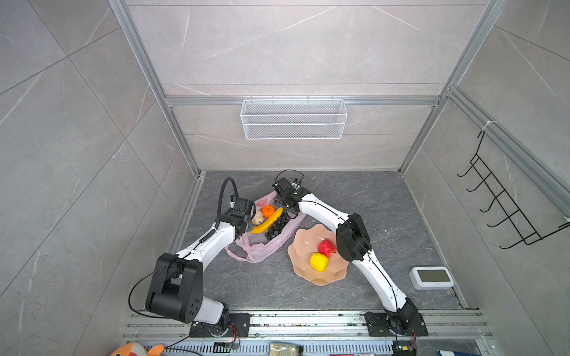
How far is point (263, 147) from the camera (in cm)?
115.1
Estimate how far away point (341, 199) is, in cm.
110.6
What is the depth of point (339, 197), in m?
1.114
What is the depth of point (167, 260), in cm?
44.9
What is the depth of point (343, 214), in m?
0.672
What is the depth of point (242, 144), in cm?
113.8
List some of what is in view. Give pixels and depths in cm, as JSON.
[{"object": "yellow fake lemon", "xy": [318, 260], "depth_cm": 83.8}]
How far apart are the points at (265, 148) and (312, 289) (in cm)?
72.2
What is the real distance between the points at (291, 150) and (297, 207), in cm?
47.4
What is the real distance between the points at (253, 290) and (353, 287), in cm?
38.5
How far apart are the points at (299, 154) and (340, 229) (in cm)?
64.5
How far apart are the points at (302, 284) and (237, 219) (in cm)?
39.5
